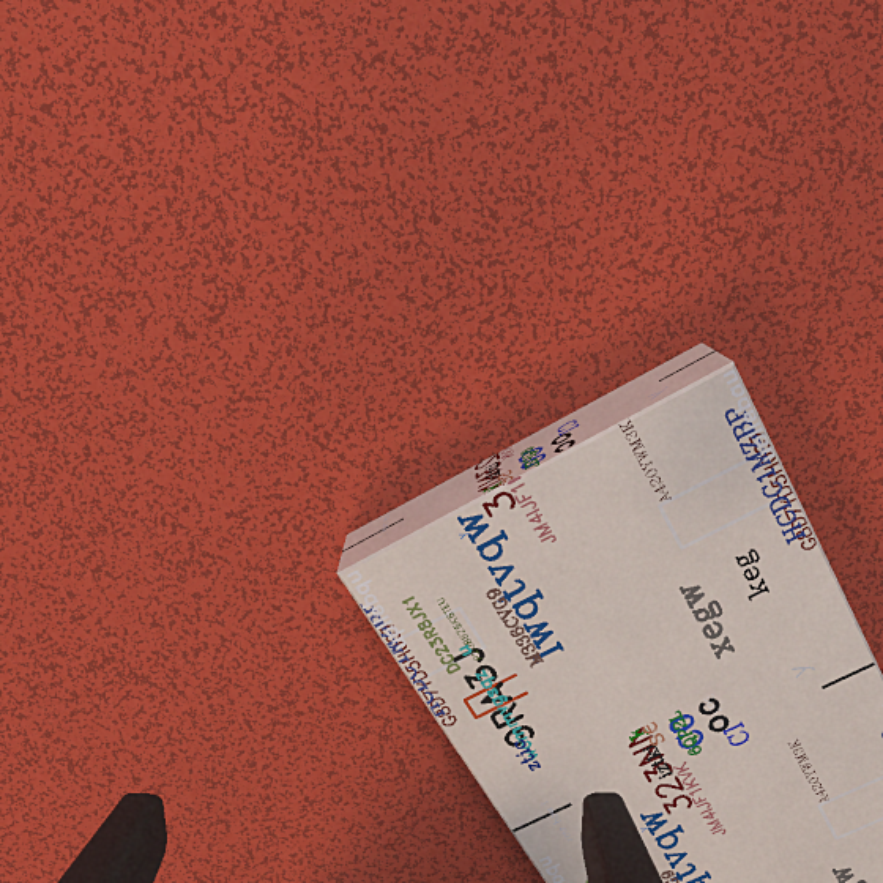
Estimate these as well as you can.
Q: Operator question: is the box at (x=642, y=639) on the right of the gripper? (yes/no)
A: yes
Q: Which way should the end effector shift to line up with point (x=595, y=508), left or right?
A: right
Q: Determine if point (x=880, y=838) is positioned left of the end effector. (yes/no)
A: no
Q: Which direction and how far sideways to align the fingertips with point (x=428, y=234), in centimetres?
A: right 0.9 cm
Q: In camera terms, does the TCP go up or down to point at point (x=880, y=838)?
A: down
